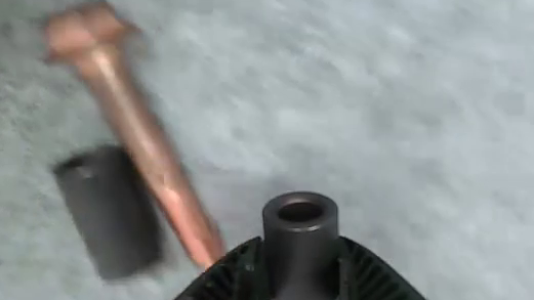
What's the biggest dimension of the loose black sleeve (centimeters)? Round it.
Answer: Roughly 4 cm.
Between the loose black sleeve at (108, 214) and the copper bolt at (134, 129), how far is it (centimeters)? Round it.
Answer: I get 2 cm.
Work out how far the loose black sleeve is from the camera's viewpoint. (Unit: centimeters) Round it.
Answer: Approximately 12 cm.
